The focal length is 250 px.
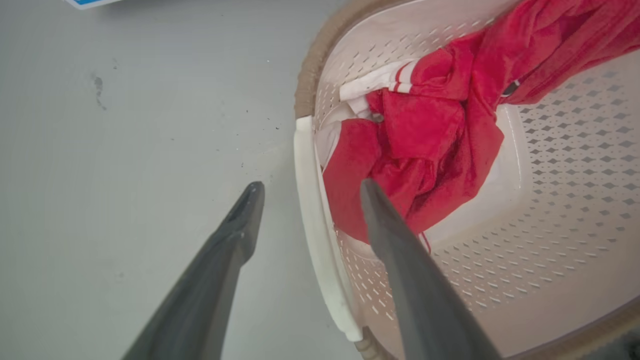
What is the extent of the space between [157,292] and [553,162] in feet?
1.601

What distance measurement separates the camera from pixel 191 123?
0.948 feet

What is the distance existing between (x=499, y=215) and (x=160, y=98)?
0.441m

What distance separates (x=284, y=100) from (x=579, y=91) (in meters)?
0.315

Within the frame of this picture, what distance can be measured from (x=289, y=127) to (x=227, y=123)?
0.074m

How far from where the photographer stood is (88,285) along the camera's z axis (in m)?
0.278

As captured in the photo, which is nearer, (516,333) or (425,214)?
(516,333)

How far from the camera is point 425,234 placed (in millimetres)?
293

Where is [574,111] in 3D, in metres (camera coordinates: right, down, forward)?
(0.273, -0.065, 0.249)

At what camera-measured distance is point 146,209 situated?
0.283m

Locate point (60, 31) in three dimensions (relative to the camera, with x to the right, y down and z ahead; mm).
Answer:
(-322, -176, 283)

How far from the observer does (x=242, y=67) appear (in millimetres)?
291

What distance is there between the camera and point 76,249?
27.8 centimetres

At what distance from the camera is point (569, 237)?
0.244 metres

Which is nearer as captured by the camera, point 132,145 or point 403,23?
point 403,23

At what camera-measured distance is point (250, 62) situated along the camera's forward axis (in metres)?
0.292

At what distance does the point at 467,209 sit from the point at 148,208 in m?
0.381

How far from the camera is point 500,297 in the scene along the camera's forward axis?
8.08 inches

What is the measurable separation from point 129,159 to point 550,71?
464 millimetres

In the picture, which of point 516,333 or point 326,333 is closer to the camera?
point 516,333

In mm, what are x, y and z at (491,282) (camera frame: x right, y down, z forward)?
(162, 104, 224)
